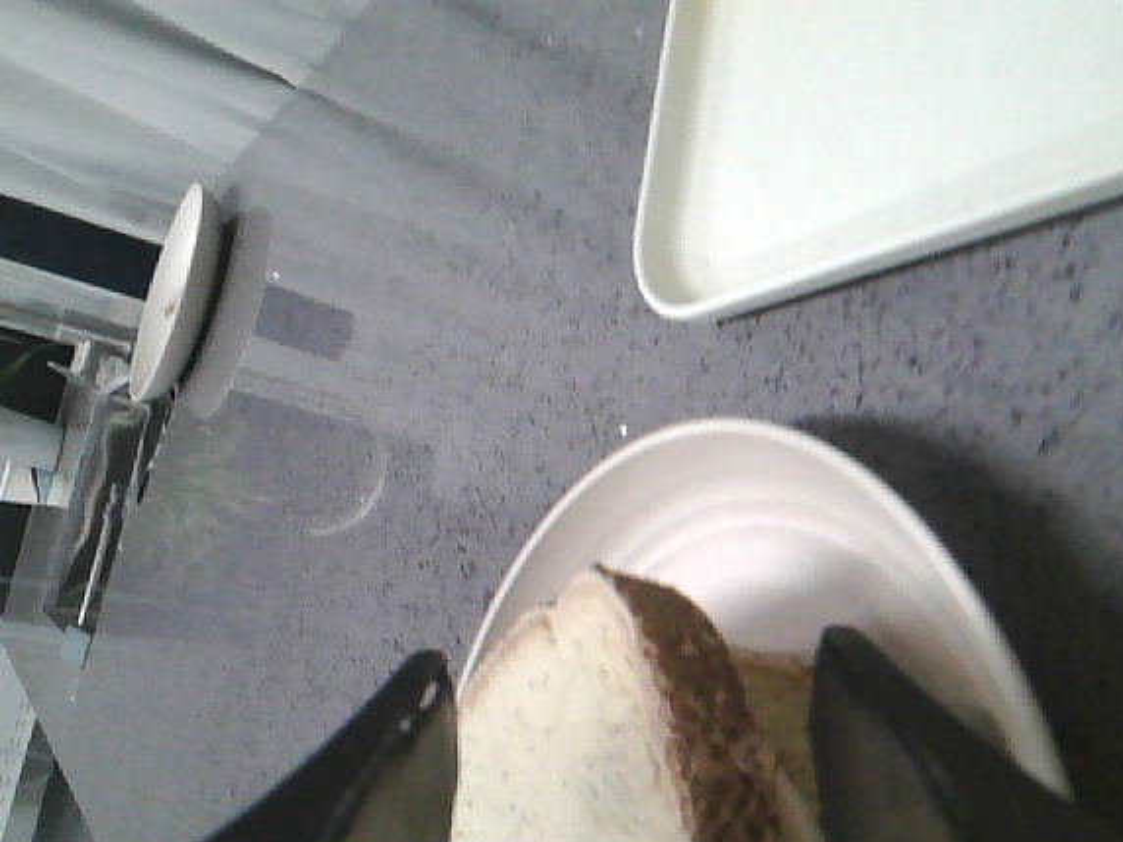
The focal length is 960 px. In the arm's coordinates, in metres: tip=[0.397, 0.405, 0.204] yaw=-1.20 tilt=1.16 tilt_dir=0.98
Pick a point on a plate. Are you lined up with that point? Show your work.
Plate: at (748, 515)
Spot straight below the gripper: (1055, 779)
Offset right in the picture ≈ -0.054 m
Offset up in the picture ≈ 0.065 m
Picture right, in the arm's axes = (cos(yaw), sin(yaw)) = (cos(-1.20), sin(-1.20)) = (0.362, -0.932)
Picture up, in the arm's axes = (-sin(yaw), cos(yaw)) = (0.932, 0.362)
Move = offset right × picture right + offset up × picture up = -0.054 × (0.362, -0.932) + 0.065 × (0.932, 0.362) = (0.041, 0.074) m
Target = tip + move = (0.397, 0.405) + (0.041, 0.074) = (0.438, 0.479) m
Length of the move = √(0.041² + 0.074²) = 0.085 m
Lined up (within 0.02 m)? 0.085 ≥ 0.02, so no
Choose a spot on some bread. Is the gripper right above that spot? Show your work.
Bread: at (621, 813)
Spot straight below the gripper: (1055, 779)
Offset right in the picture ≈ -0.041 m
Offset up in the picture ≈ -0.004 m
Picture right, in the arm's axes = (cos(yaw), sin(yaw)) = (cos(-1.20), sin(-1.20)) = (0.362, -0.932)
Picture up, in the arm's axes = (-sin(yaw), cos(yaw)) = (0.932, 0.362)
Move = offset right × picture right + offset up × picture up = -0.041 × (0.362, -0.932) + (-0.004) × (0.932, 0.362) = (-0.019, 0.037) m
Target = tip + move = (0.397, 0.405) + (-0.019, 0.037) = (0.378, 0.442) m
Length of the move = √((-0.019)² + 0.037²) = 0.042 m
Lined up (within 0.02 m)? 0.042 ≥ 0.02, so no
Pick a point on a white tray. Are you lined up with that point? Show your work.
White tray: at (839, 138)
Spot straight below the gripper: (1055, 779)
Offset right in the picture ≈ -0.017 m
Offset up in the picture ≈ 0.157 m
Picture right, in the arm's axes = (cos(yaw), sin(yaw)) = (cos(-1.20), sin(-1.20)) = (0.362, -0.932)
Picture up, in the arm's axes = (-sin(yaw), cos(yaw)) = (0.932, 0.362)
Move = offset right × picture right + offset up × picture up = -0.017 × (0.362, -0.932) + 0.157 × (0.932, 0.362) = (0.140, 0.073) m
Target = tip + move = (0.397, 0.405) + (0.140, 0.073) = (0.537, 0.478) m
Length of the move = √(0.140² + 0.073²) = 0.158 m
Lined up (within 0.02 m)? 0.158 ≥ 0.02, so no
